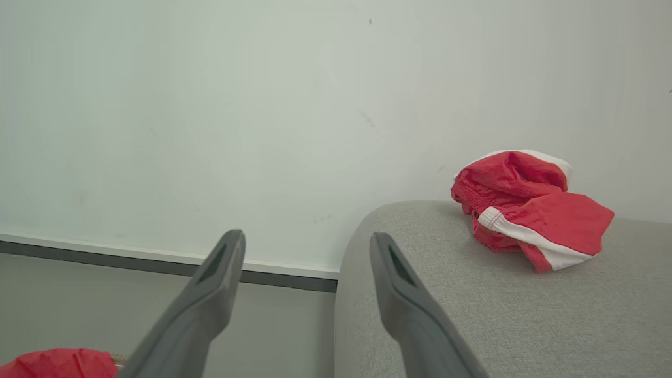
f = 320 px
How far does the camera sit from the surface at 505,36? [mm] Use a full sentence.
The surface at 505,36 sits 572 millimeters from the camera.
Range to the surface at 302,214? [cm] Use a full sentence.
The surface at 302,214 lies at roughly 71.0 centimeters from the camera.
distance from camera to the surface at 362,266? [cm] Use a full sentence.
The camera is separated from the surface at 362,266 by 43.3 centimeters.
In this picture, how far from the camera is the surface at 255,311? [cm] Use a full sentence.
The distance from the camera to the surface at 255,311 is 70.8 centimeters.
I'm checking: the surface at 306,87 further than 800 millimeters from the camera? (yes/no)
no
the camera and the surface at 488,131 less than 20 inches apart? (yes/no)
no
